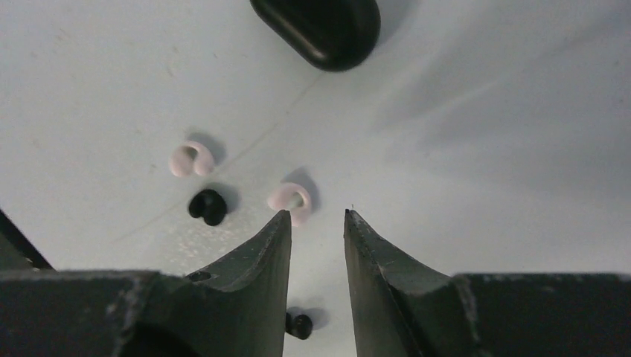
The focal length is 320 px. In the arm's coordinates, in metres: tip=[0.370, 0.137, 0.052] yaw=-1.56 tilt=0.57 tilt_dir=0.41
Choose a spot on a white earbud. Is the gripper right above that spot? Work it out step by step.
White earbud: pixel (191, 159)
Where the gripper would land: (334, 184)
Error right in the picture ≈ -0.093 m
Error up in the picture ≈ 0.009 m
Picture right, in the arm's axes = (cos(yaw), sin(yaw)) = (cos(-1.56), sin(-1.56)) = (0.011, -1.000)
Picture up, in the arm's axes = (-sin(yaw), cos(yaw)) = (1.000, 0.011)
Move = error right × picture right + error up × picture up = -0.093 × (0.011, -1.000) + 0.009 × (1.000, 0.011) = (0.008, 0.093) m
New position = tip + move = (0.370, 0.137) + (0.008, 0.093) = (0.378, 0.230) m
Length of the move = √(0.008² + 0.093²) = 0.093 m
Lined up (within 0.02 m)? 0.093 ≥ 0.02, so no
